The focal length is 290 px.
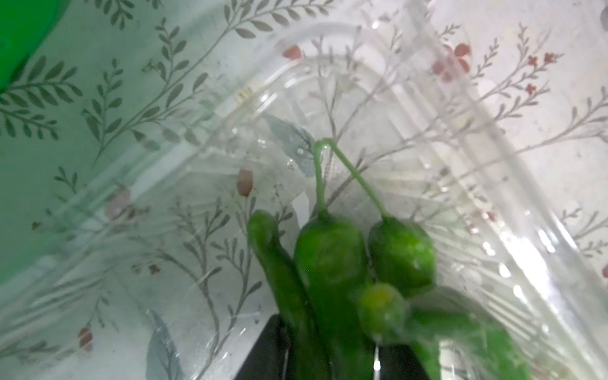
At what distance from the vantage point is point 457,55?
10.3cm

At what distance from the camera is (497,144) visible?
0.106 metres

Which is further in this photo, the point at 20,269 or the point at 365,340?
the point at 20,269

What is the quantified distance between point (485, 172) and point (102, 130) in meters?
0.149

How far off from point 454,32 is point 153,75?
0.383ft

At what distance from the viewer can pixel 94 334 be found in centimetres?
12.3

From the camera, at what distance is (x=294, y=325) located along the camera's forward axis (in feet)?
0.294

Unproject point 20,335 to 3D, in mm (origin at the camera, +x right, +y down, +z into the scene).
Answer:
(-109, 52, 125)

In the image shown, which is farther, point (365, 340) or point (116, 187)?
point (116, 187)

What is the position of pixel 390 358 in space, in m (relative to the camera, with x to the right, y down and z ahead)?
(0.023, 0.041, 0.076)

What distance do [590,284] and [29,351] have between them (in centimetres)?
22.5

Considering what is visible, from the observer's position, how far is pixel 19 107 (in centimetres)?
11.5

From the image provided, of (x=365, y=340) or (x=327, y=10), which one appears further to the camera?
(x=327, y=10)

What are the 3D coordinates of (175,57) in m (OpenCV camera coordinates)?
(-0.048, -0.047, 0.109)

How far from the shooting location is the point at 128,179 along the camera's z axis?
0.116 metres

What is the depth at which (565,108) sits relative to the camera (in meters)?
0.103

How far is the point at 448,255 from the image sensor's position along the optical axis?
0.367ft

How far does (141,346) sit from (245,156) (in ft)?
0.266

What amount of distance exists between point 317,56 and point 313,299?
8.1cm

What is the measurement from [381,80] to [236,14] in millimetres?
60

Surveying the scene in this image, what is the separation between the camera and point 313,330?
0.089m
